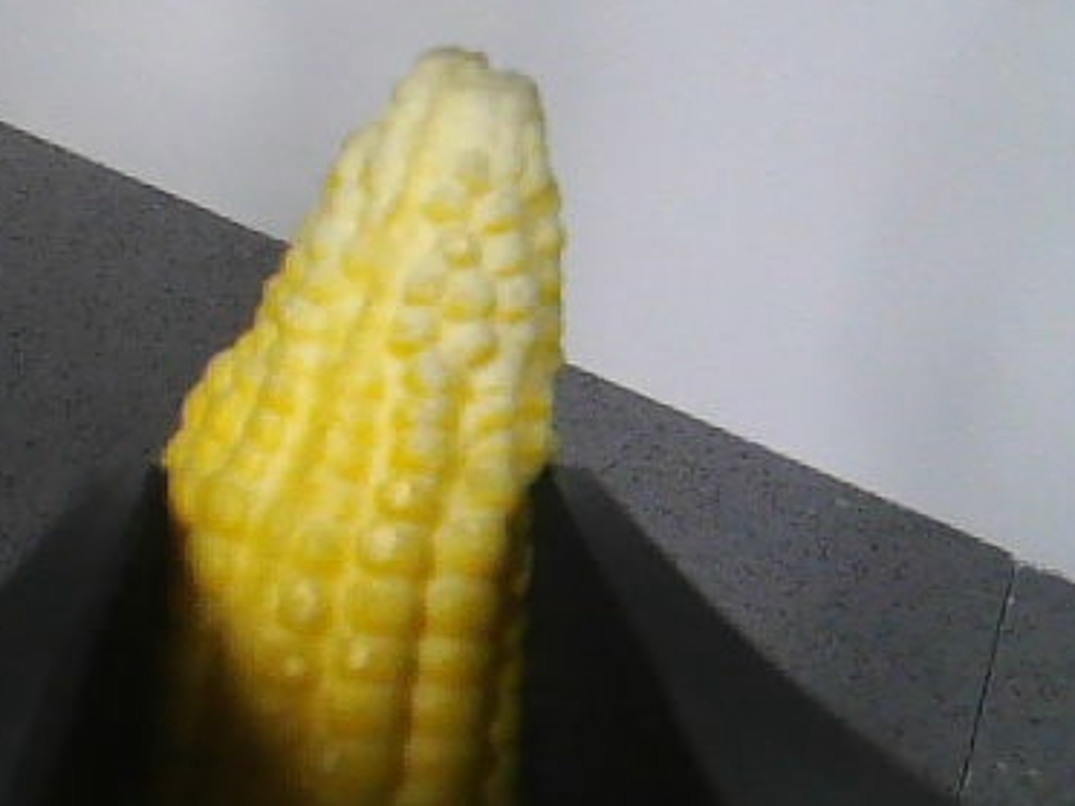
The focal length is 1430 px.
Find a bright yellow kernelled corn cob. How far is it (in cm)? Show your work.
Pixel: (359, 449)
Endpoints: (170, 497), (523, 508)
Span in the image = √((523 - 170)² + (508 - 497)²) = 353 px
Real span ≈ 2.6 cm
Depth = focal length · real span / span in the image = 1430 · 2.6 / 353 = 10.5 cm
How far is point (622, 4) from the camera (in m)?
0.472
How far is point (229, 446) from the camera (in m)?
0.108
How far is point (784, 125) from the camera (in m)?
0.466
